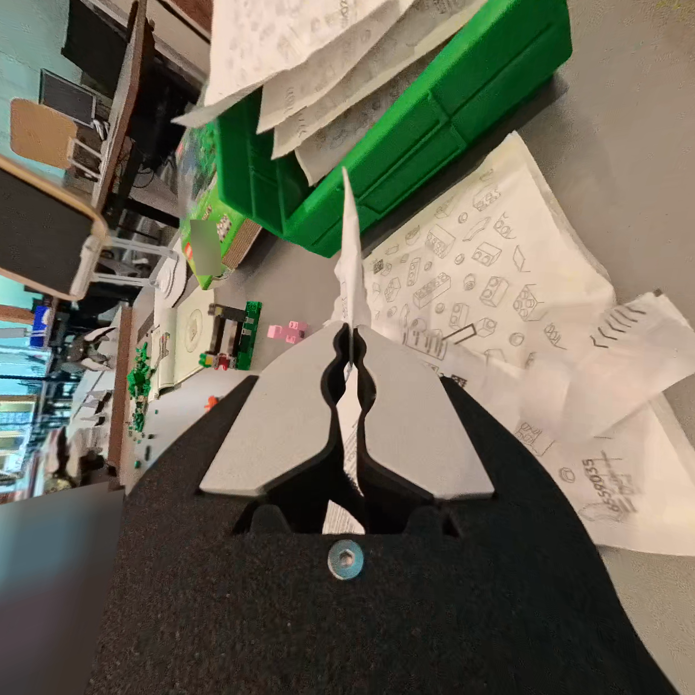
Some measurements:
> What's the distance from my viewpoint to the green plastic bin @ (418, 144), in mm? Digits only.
195
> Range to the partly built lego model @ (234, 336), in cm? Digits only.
41
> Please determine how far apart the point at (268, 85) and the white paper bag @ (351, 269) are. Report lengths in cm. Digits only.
23
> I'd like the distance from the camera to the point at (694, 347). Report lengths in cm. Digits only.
10
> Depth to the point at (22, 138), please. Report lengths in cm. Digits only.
159
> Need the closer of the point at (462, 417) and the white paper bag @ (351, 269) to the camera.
point at (462, 417)
